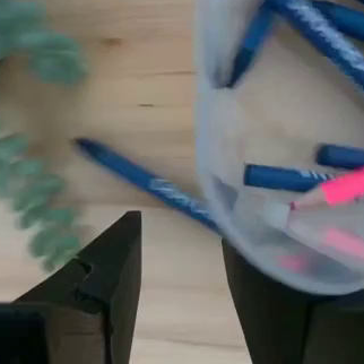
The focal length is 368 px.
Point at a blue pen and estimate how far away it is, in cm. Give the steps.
Position in the image: (137, 181)
Endpoints: (76, 139), (213, 220)
Apparent size = √((213 - 76)² + (220 - 139)²) = 159 px
Real size ≈ 6.5 cm
Distance from the camera = focal length · real size / apparent size = 368 · 6.5 / 159 = 15.0 cm
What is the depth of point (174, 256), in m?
0.150
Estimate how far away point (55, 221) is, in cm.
15.5
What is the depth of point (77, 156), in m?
0.155
